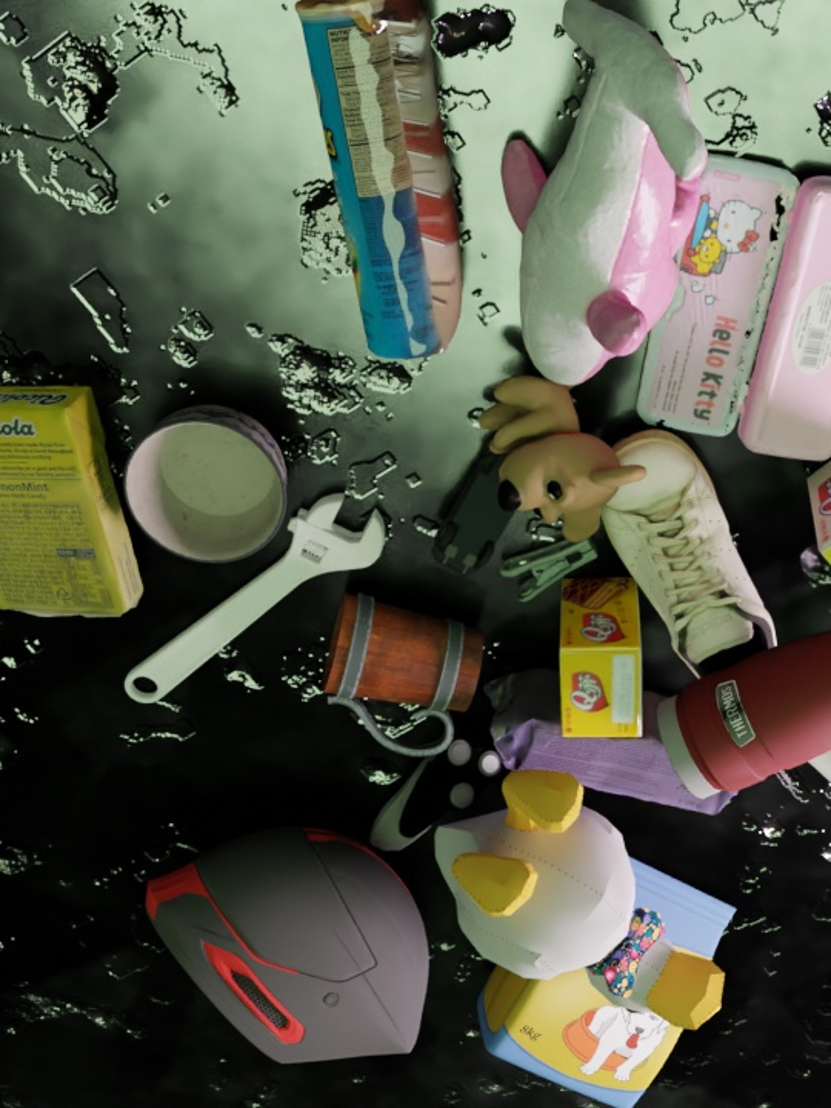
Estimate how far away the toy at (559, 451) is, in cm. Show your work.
Edges: (491, 390), (604, 509)
Real size ≈ 11.5 cm
Size in the image = sqrt((604 - 491)^2 + (509 - 390)^2) = 164 px
Focal length ≈ 1410 px
Depth = focal length * real size / size in the image = 1410 * 11.5 / 164 = 98.9 cm
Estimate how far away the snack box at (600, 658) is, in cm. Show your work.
Edges: (600, 578), (600, 738)
Real size ≈ 12.3 cm
Size in the image = 738 - 578 = 160 px
Depth = focal length * real size / size in the image = 1410 * 12.3 / 160 = 108.4 cm
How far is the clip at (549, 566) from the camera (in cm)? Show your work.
Edges: (518, 598), (596, 549)
Real size ≈ 7.1 cm
Size in the image = sqrt((596 - 518)^2 + (598 - 549)^2) = 92 px
Depth = focal length * real size / size in the image = 1410 * 7.1 / 92 = 108.8 cm
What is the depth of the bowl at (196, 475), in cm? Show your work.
Edges: (124, 484), (287, 484)
Real size ≈ 11.9 cm
Size in the image = 287 - 124 = 163 px
Depth = focal length * real size / size in the image = 1410 * 11.9 / 163 = 102.9 cm
